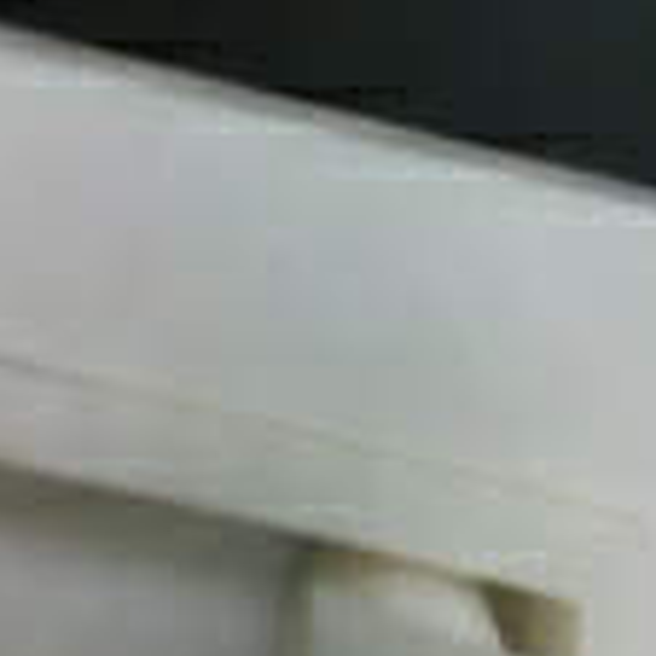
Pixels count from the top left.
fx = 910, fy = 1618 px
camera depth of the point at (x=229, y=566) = 13 centimetres.
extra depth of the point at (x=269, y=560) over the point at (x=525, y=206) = 3 centimetres.
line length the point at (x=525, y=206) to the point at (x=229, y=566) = 5 centimetres.
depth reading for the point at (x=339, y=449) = 11 centimetres.
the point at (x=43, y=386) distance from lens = 10 centimetres.
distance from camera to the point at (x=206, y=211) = 10 centimetres.
